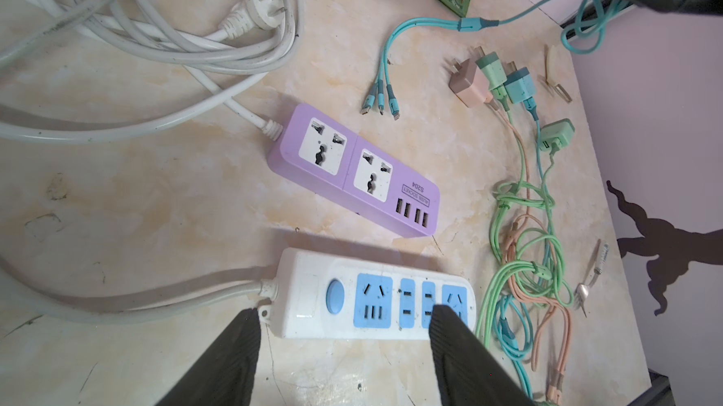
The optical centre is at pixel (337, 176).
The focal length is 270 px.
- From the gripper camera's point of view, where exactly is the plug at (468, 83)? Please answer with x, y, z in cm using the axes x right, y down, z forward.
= (15.9, -10.0, 34.8)
